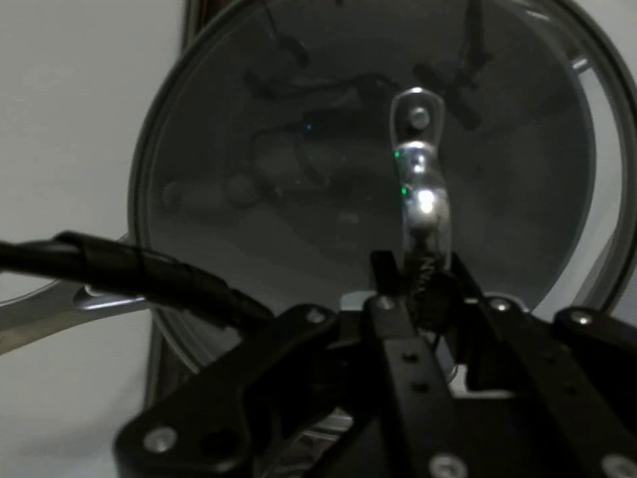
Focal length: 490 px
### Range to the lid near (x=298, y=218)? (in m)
About 0.220 meters from the camera.

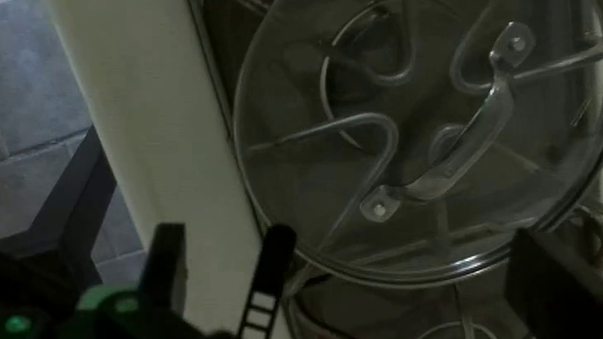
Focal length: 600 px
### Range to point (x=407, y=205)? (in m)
About 0.359 meters from the camera.

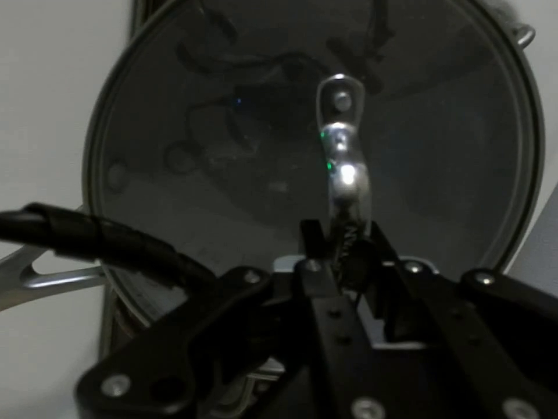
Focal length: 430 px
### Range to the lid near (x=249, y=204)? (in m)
About 0.213 meters from the camera.

